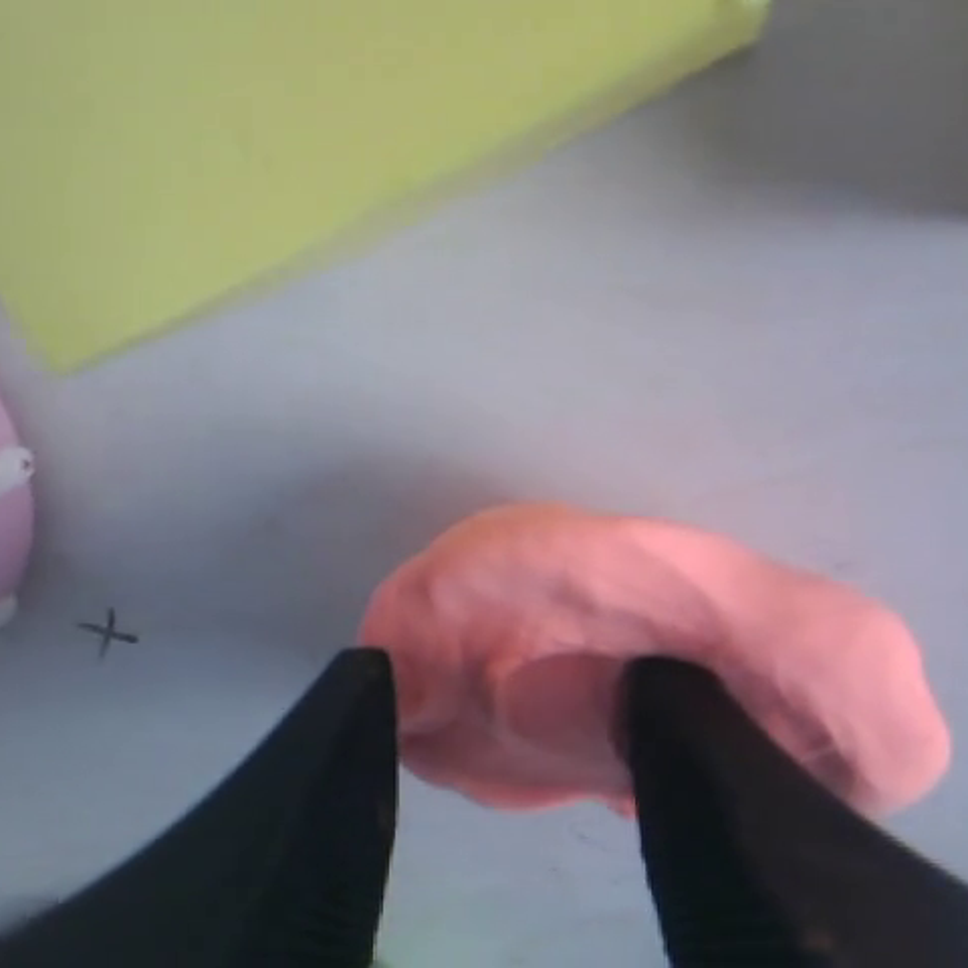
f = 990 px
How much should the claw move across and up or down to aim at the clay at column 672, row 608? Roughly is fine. 17mm to the right, 17mm up
